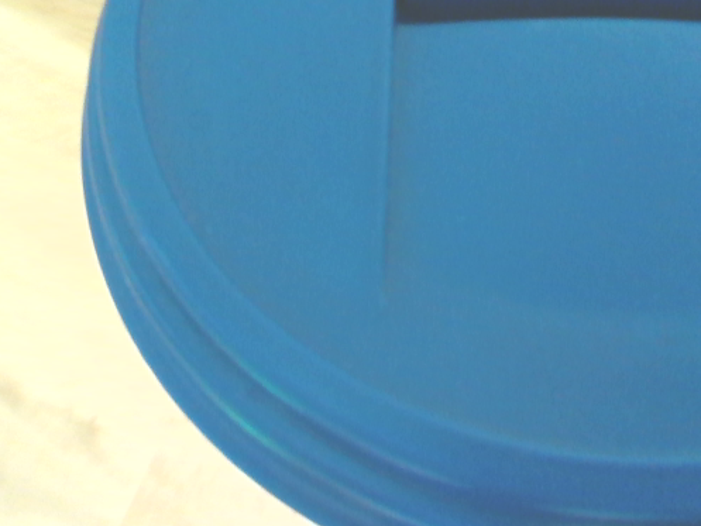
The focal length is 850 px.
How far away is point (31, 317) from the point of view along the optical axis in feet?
1.310

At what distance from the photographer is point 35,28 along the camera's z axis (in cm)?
39.8

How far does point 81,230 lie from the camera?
1.315 ft

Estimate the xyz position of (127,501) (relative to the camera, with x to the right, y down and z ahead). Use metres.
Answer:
(-0.103, 0.110, 0.403)

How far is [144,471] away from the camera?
40.5 cm

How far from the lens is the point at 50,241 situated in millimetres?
400

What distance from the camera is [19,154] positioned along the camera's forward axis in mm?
399

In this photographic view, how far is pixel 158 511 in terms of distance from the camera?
0.405 meters

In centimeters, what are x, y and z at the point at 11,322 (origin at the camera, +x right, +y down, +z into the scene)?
(-15.8, 2.7, 39.9)

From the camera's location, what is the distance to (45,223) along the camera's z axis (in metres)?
0.400
